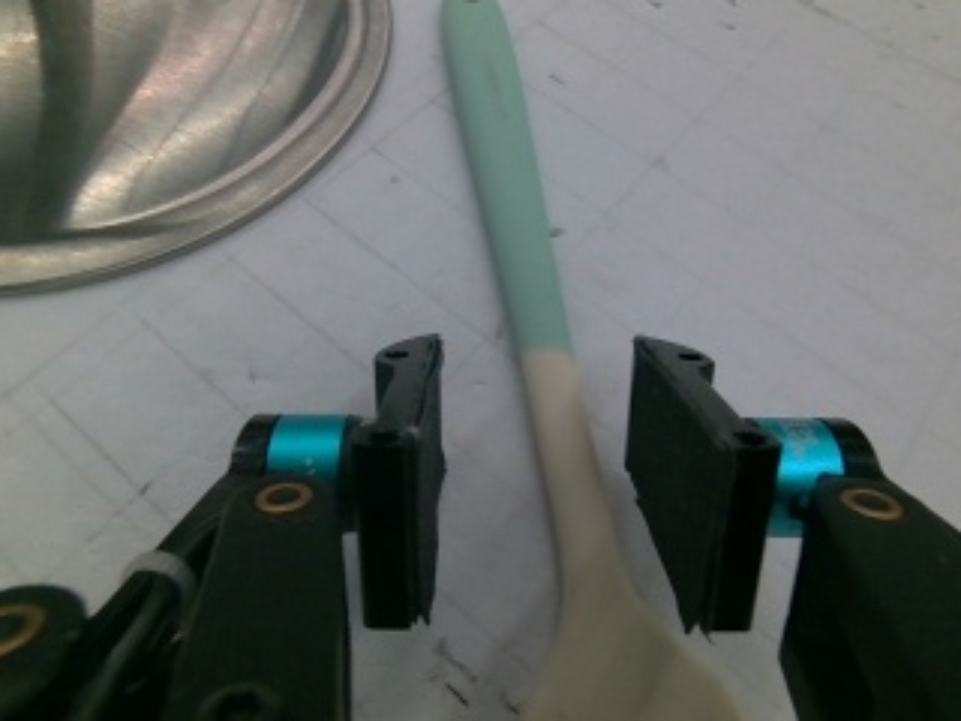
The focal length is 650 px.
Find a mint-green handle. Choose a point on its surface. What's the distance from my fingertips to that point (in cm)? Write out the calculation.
Where the fingertips would meet: pixel (534, 396), depth ≈ 11.2 cm
Mint-green handle: pixel (482, 58), depth ≈ 15.2 cm
Forward = object depth − fingertip depth = 15.2 − 11.2 = 4.0 cm
Right of the fingertips ≈ -0.8 cm
Down from the fingertips ≈ -7.7 cm
Distance = √(forward² + right² + down²) = √(4.0² + (-0.8)² + (-7.7)²) = 8.7 cm
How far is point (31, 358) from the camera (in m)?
0.113
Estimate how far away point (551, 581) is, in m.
0.101
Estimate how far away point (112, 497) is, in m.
0.103
